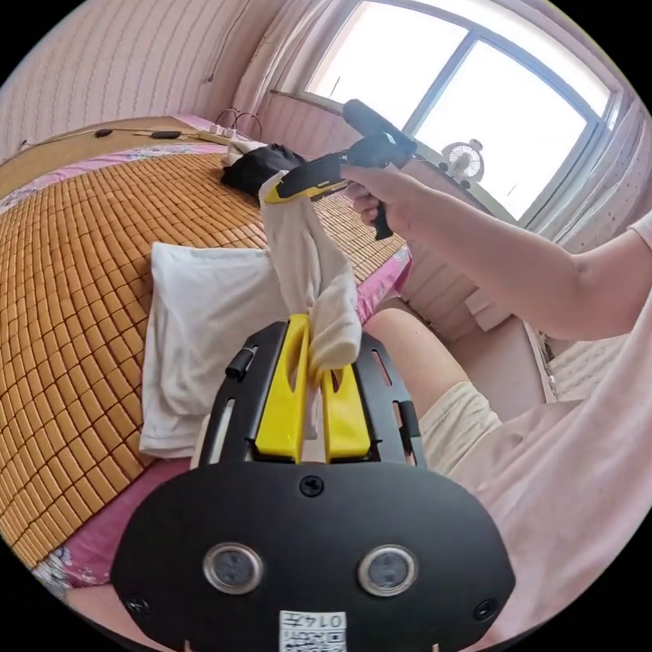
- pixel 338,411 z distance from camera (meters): 0.073
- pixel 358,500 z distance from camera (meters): 0.045
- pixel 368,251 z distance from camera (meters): 0.656
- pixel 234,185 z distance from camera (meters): 0.550
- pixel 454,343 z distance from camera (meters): 1.526
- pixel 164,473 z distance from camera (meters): 0.166
